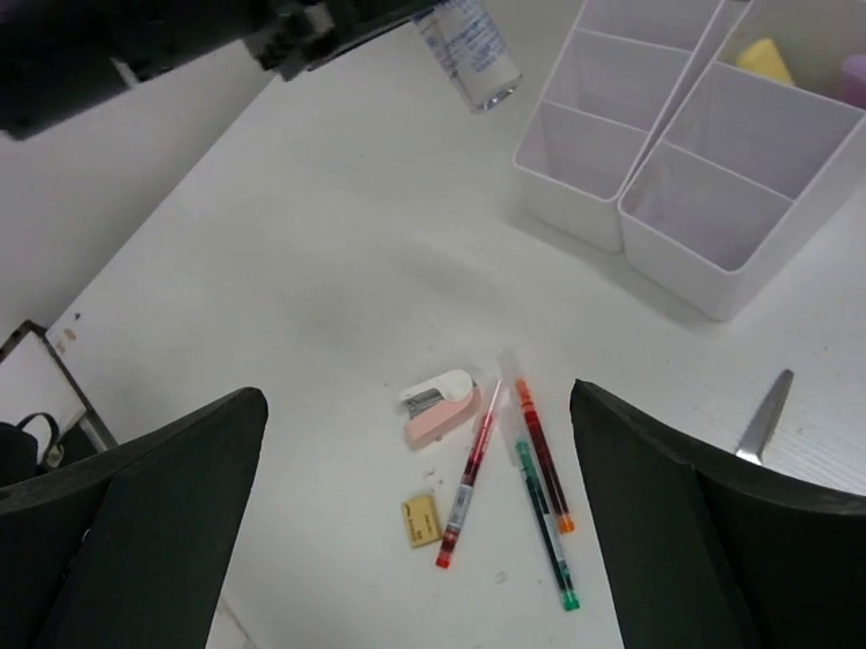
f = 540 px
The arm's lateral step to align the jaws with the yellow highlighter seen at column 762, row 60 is 0.205 metres to the right.
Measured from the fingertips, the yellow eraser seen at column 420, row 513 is 0.261 metres away.
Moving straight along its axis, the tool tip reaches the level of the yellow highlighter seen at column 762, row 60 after 0.248 metres.
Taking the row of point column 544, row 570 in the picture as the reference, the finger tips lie above it.
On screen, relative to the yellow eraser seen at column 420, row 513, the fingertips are higher.
